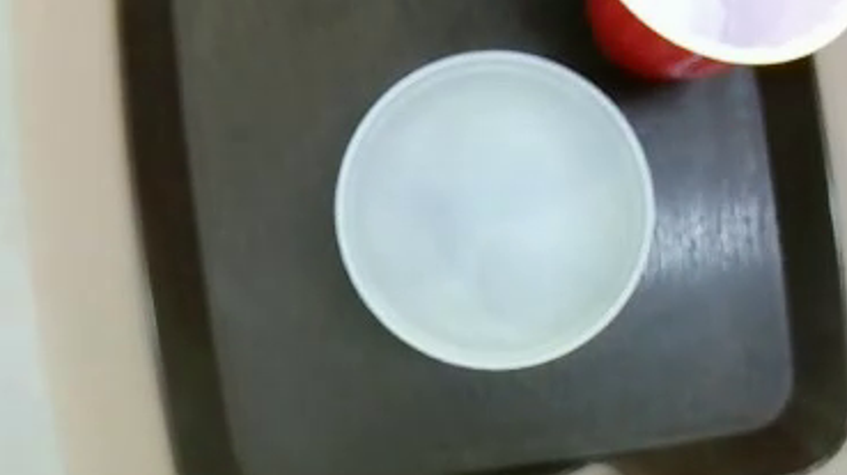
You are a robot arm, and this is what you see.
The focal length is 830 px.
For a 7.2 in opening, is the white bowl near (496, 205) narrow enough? yes
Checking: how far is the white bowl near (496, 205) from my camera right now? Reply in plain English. The depth is 13.1 in.
